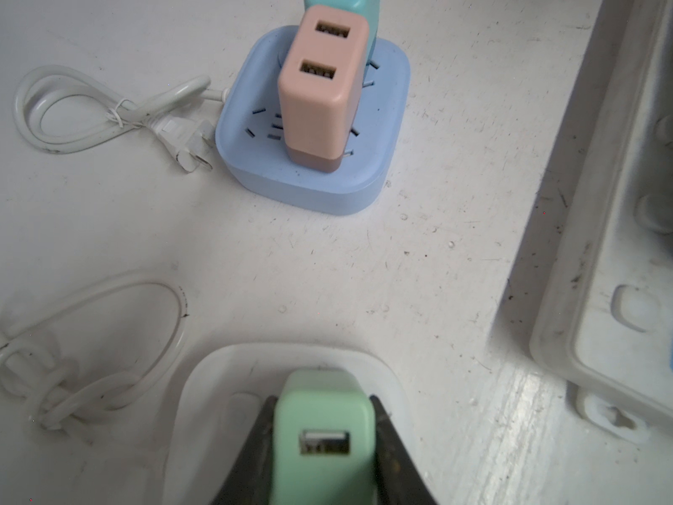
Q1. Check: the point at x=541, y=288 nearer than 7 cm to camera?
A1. No

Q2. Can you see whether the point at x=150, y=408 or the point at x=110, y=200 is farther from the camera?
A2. The point at x=110, y=200

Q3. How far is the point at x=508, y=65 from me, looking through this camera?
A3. 19.0 cm

